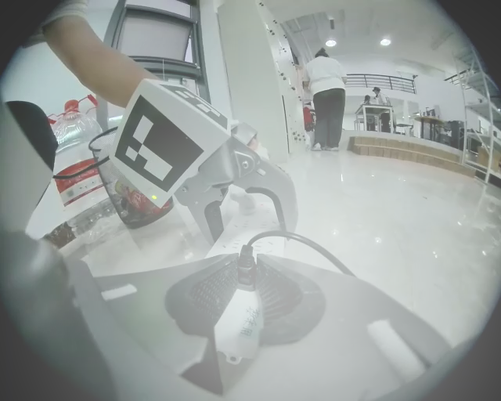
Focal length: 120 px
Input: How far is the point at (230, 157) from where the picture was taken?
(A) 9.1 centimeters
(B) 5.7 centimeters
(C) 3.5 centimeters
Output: (A) 9.1 centimeters
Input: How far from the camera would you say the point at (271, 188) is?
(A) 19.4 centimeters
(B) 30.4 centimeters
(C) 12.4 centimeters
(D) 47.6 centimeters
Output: (C) 12.4 centimeters
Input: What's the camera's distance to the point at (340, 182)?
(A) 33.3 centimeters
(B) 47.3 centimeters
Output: (A) 33.3 centimeters
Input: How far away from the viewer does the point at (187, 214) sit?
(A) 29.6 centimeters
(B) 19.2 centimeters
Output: (A) 29.6 centimeters
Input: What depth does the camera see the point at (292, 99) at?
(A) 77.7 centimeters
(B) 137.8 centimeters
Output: (A) 77.7 centimeters
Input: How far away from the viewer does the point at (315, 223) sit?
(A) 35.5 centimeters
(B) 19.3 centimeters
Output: (B) 19.3 centimeters
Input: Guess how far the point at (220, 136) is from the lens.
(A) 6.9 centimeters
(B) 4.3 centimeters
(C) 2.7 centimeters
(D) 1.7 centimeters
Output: (A) 6.9 centimeters
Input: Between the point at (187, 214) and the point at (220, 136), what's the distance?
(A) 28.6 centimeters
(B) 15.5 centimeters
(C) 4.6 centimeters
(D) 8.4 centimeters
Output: (A) 28.6 centimeters
